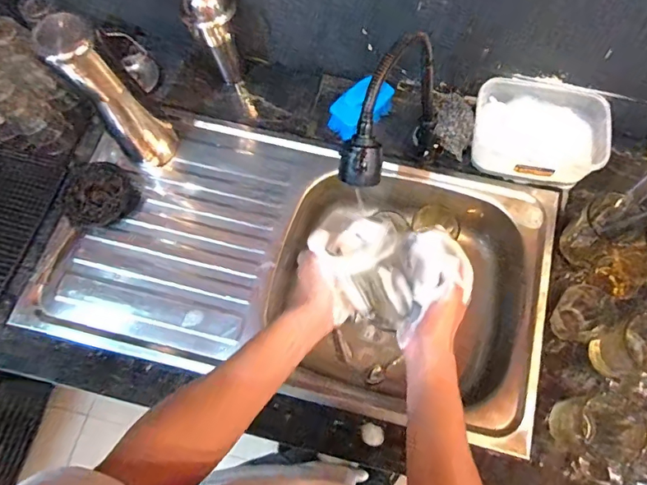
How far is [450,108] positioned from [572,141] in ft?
0.668

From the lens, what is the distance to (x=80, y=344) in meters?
0.694

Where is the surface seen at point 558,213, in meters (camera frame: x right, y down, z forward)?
(0.372, -0.046, 0.708)

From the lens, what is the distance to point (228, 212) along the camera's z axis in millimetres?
773

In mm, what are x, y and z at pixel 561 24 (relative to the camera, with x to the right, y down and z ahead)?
(326, -300, 614)

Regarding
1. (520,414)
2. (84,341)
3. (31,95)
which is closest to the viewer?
(520,414)

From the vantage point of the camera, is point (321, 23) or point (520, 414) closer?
point (520, 414)

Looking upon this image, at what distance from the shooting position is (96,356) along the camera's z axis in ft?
2.266

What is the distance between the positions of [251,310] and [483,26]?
1.736 ft

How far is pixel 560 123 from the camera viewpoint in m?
0.730

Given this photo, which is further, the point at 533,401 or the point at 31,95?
the point at 31,95

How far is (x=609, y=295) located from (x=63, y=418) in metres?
0.797

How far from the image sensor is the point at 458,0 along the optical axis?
0.628 metres

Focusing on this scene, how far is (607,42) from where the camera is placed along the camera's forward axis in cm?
61.2

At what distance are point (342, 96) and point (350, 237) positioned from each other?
12.80 inches

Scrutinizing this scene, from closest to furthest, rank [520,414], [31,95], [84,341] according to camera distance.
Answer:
[520,414], [84,341], [31,95]

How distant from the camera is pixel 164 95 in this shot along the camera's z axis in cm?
83.5

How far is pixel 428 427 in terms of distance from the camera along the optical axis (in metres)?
0.462

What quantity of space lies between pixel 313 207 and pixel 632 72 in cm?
53.2

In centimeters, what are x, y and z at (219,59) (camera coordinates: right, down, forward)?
(-17.5, -31.2, 81.5)

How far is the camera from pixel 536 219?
70.3 cm

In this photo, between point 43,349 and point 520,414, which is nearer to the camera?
point 520,414

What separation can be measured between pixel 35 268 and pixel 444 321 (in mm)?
607
